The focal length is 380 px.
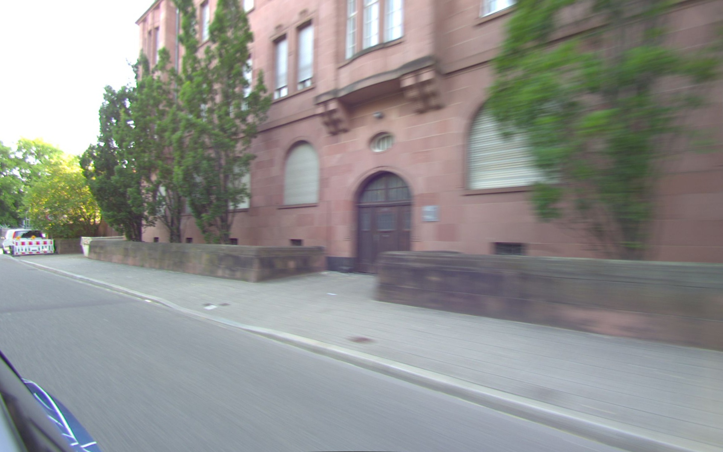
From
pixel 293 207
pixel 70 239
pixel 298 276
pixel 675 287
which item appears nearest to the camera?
pixel 675 287

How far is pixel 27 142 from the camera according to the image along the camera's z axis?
200 ft

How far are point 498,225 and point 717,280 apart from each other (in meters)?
4.80

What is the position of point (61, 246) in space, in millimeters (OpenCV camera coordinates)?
(-21680, 1531, 27717)

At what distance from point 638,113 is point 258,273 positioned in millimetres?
9305

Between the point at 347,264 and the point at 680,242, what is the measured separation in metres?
8.35

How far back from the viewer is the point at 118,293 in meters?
10.4

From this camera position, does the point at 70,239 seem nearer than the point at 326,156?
No

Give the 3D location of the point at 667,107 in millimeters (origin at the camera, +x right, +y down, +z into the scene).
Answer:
(4149, -1513, 5006)

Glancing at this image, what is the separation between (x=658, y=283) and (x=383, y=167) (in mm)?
7884

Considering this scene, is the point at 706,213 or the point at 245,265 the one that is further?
the point at 245,265

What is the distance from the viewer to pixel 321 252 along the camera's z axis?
12.9 metres

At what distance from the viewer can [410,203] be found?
11321 mm

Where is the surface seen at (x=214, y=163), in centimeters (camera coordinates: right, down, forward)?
(-474, -199, 1259)

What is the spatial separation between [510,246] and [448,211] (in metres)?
1.79

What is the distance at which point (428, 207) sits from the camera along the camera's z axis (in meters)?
10.5

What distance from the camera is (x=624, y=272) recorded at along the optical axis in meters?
5.14

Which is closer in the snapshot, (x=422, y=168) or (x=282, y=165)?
(x=422, y=168)

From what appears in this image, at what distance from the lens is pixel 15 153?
63551 millimetres

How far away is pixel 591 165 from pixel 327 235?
9171 mm

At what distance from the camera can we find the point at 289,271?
1176cm

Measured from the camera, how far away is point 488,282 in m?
6.36

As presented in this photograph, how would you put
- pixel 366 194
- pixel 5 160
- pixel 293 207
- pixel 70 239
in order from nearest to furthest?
1. pixel 366 194
2. pixel 293 207
3. pixel 70 239
4. pixel 5 160
